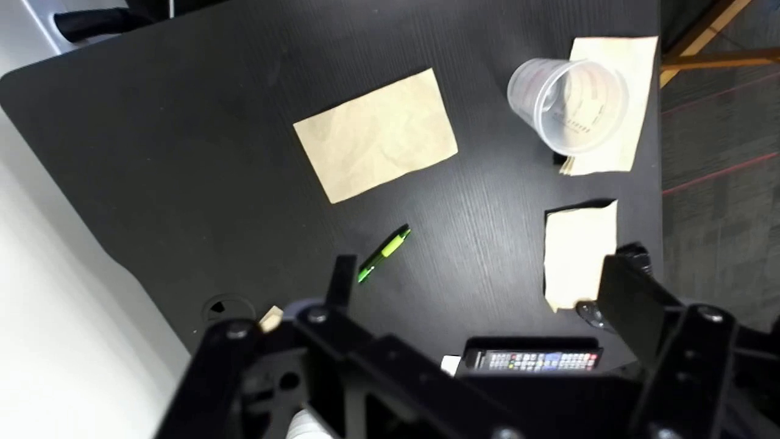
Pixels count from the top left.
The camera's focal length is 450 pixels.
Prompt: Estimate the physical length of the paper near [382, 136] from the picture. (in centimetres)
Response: 16.5 centimetres

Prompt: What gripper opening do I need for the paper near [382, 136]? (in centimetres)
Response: 10.5 centimetres

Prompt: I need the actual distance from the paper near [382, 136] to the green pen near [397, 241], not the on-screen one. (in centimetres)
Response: 13.7 centimetres

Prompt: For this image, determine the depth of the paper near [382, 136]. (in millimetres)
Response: 518 millimetres

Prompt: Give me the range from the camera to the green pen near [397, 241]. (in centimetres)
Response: 57.1 centimetres

